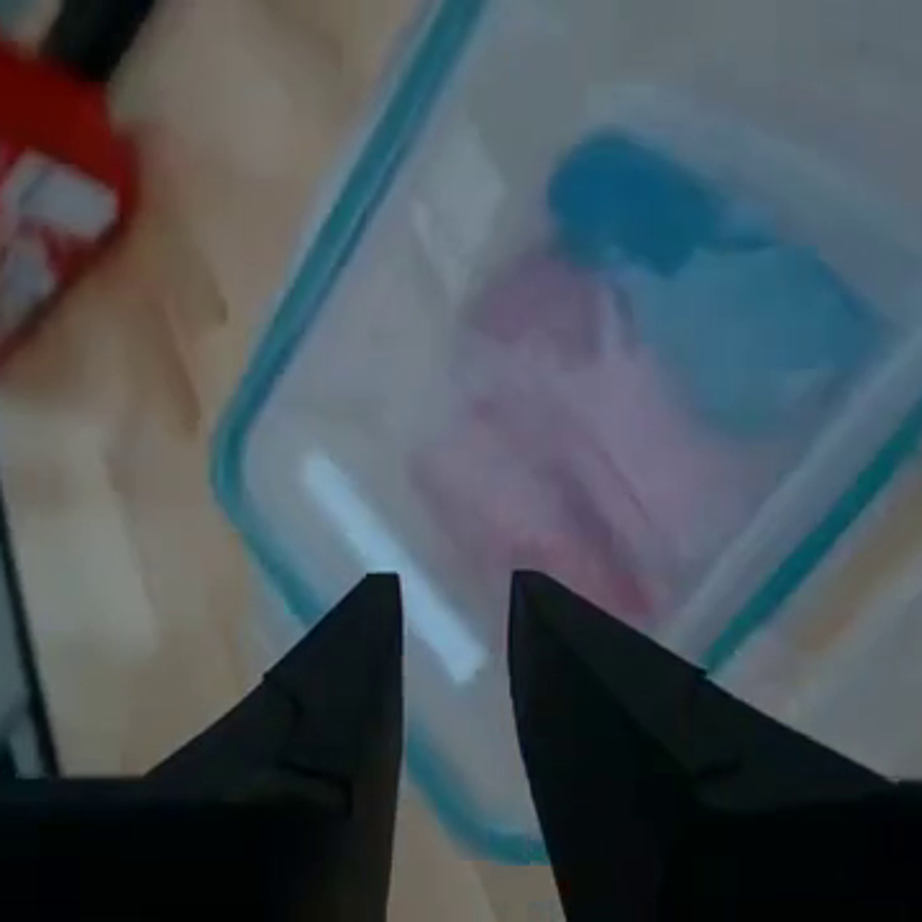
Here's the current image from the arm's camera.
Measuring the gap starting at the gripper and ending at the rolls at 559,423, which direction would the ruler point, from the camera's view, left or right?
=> right
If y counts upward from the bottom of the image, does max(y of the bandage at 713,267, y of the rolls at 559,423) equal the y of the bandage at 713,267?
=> yes
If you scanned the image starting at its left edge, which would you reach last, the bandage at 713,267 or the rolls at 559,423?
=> the bandage
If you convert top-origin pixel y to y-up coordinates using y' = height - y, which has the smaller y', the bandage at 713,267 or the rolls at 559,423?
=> the rolls
